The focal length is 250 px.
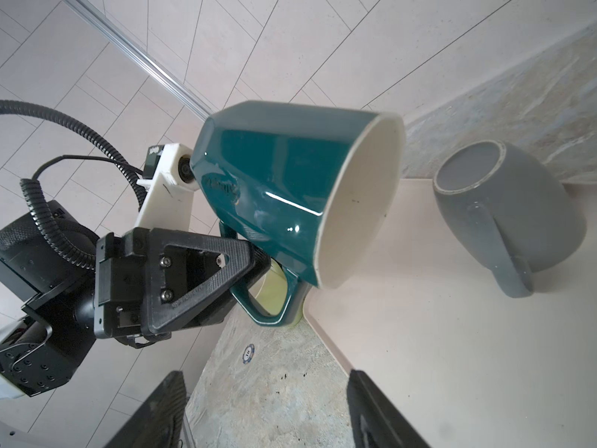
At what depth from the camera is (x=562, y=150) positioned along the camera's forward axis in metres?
0.303

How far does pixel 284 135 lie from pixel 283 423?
392mm

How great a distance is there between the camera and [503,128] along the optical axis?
37.5cm

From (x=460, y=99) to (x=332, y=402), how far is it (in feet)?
1.603

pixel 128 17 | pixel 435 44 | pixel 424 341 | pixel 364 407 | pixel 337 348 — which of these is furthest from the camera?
pixel 128 17

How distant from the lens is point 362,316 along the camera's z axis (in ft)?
1.174

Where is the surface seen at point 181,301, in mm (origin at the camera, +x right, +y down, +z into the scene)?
(-74, 46, 147)

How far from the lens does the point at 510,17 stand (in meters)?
0.408

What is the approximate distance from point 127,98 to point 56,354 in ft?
2.423

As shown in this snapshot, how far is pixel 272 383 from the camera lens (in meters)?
0.417

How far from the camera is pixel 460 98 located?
48.6 centimetres

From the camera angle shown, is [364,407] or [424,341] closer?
[364,407]

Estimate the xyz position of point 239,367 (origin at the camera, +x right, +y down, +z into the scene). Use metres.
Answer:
(-0.131, 0.295, 0.521)

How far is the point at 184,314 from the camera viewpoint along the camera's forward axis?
0.147m

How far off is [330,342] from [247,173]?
32.0 cm

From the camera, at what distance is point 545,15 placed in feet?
1.301

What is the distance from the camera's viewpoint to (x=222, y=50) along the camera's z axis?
1.997 feet

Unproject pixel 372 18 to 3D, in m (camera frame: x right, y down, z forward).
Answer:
(0.117, -0.316, 0.460)

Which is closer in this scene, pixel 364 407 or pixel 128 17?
pixel 364 407

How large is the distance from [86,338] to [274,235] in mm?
226

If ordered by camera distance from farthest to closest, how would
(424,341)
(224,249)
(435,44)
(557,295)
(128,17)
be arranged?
(128,17) → (435,44) → (424,341) → (557,295) → (224,249)

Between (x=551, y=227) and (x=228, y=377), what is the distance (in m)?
0.570

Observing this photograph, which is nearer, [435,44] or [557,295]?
[557,295]
